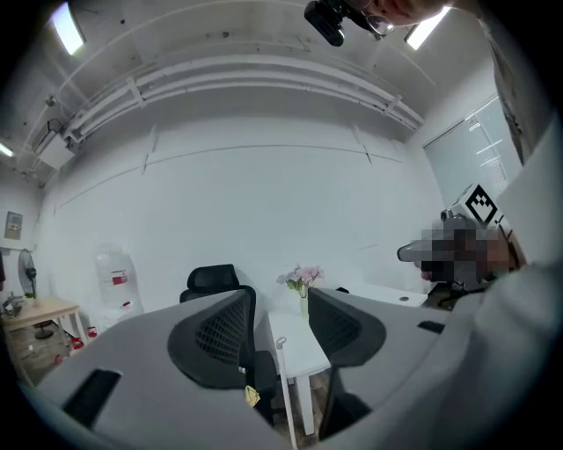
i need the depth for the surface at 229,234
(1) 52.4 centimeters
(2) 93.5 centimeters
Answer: (2) 93.5 centimeters
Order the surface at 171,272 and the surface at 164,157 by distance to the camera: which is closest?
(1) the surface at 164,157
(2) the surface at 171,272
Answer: (2) the surface at 171,272
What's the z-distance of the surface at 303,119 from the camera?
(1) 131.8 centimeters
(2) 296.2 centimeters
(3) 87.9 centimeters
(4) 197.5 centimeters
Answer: (1) 131.8 centimeters
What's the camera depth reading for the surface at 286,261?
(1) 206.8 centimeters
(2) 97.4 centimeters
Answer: (2) 97.4 centimeters
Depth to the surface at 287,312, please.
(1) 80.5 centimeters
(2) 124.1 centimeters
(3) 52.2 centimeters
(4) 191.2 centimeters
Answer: (1) 80.5 centimeters
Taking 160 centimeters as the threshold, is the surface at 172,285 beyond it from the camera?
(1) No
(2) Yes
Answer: (1) No
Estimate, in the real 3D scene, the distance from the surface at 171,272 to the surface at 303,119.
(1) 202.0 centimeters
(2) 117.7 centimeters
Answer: (1) 202.0 centimeters
